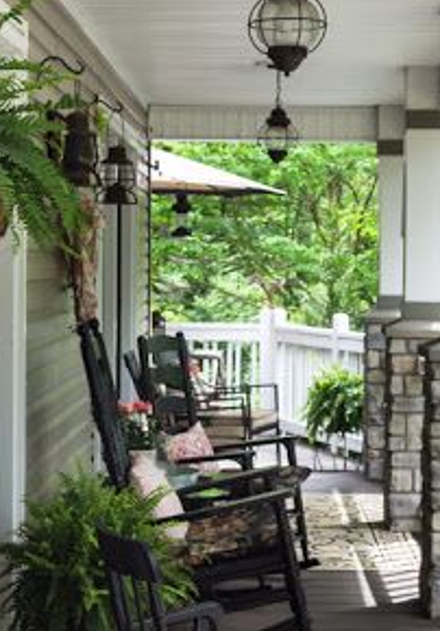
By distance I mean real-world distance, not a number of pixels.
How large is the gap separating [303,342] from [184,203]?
1696 millimetres

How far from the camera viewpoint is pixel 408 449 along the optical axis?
8258mm

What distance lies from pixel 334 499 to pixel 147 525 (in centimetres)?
479

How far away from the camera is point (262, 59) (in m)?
8.43

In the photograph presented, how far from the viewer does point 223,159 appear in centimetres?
2136

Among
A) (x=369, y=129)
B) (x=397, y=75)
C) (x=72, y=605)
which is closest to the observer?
(x=72, y=605)

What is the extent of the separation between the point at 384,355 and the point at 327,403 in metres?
2.25

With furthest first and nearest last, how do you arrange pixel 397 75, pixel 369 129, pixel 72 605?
pixel 369 129 → pixel 397 75 → pixel 72 605

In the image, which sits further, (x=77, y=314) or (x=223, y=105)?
(x=223, y=105)

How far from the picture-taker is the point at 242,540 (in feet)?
15.1

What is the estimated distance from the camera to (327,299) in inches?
818

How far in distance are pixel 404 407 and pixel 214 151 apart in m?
13.6

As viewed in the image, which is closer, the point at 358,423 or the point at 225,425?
the point at 225,425

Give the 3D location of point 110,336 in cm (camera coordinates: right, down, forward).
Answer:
(-71, 13, 906)

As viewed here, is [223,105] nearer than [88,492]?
No

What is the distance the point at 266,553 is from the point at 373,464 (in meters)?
5.71

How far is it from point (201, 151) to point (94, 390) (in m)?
16.3

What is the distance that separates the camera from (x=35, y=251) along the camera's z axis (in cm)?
548

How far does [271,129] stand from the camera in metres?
8.09

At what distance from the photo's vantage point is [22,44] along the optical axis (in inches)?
199

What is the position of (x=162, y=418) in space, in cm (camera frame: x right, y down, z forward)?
(-37, 66, 900)

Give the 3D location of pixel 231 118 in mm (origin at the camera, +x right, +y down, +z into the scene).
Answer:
(97, -1603, 11354)

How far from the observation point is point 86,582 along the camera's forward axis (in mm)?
4323
